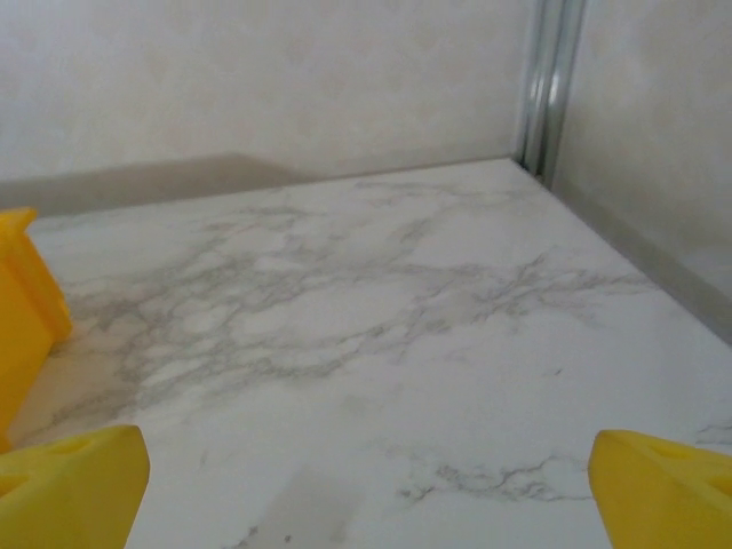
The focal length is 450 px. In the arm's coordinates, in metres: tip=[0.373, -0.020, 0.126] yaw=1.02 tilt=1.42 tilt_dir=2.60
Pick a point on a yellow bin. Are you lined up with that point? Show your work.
Yellow bin: pixel (34, 313)
Where the gripper would land if lowered vertically: below the picture
Error right in the picture ≈ -0.203 m
Error up in the picture ≈ 0.147 m
Picture right, in the arm's axes = (cos(yaw), sin(yaw)) = (cos(1.02), sin(1.02)) = (0.523, 0.852)
Picture up, in the arm's axes = (-sin(yaw), cos(yaw)) = (-0.852, 0.523)
Move = error right × picture right + error up × picture up = -0.203 × (0.523, 0.852) + 0.147 × (-0.852, 0.523) = (-0.231, -0.096) m
New position = tip + move = (0.373, -0.020) + (-0.231, -0.096) = (0.142, -0.116) m
Distance to move = √((-0.231)² + (-0.096)²) = 0.250 m
Lined up (within 0.02 m)? 0.250 ≥ 0.02, so no
